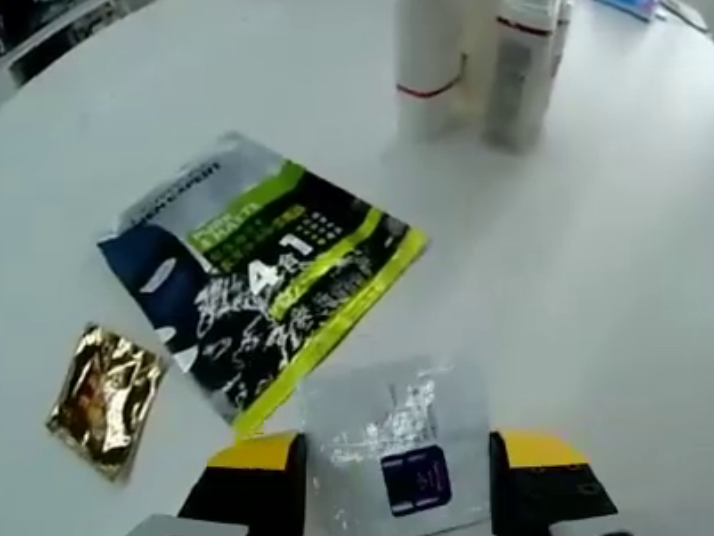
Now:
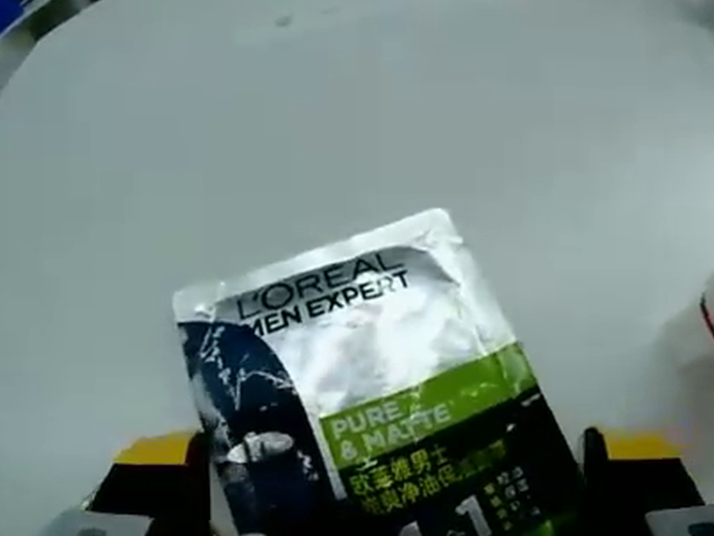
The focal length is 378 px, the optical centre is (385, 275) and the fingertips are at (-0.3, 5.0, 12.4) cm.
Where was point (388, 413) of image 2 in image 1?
[224, 219]
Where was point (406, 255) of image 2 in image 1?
[215, 158]
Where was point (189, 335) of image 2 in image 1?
[105, 247]
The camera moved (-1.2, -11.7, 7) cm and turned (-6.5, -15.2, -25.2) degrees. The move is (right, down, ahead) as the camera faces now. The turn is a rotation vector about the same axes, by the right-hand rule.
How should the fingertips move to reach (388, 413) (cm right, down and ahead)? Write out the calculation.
Match in image 1: (224, 219)
Lens distortion: small
With the camera's turn undone = (224, 219) rotated by (6.5, 15.2, 25.2) degrees = (373, 140)
Shift in y = 140 - 413 = -273 px
Pixels from centre = 140 - 275 = -135 px
Depth = (focal length * move down - pixels from centre * move ahead) / shift = (378 * (-11.7) - (-135) * 7) / (-273) = (-4422.6 - (-945)) / (-273) = -3477.6 / (-273) = 12.7 cm
Right of the camera ≈ 0.1 cm
Down from the camera ≈ 4.9 cm
Offset = (right, down, depth) - fingertips = (0.1, 4.9, 12.7) - (-0.3, 5.0, 12.4) = (0.4, -0.1, 0.3) cm
Would closing now pinch that exact spot? yes
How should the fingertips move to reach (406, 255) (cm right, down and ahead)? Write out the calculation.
Match in image 1: (215, 158)
Lens distortion: too large to triangulate
Estimated depth ≈ 14.7 cm
Right of the camera = (x - centre x) * depth / focal length = (406 - 385) * 14.7 / 378 = 0.8 cm
Down from the camera = (y - centre y) * depth / focal length = (255 - 275) * 14.7 / 378 = -0.8 cm
Offset = (right, down, depth) - fingertips = (0.8, -0.8, 14.7) - (-0.3, 5.0, 12.4) = (1.1, -5.8, 2.3) cm
Would closing now pinch that exact spot? no
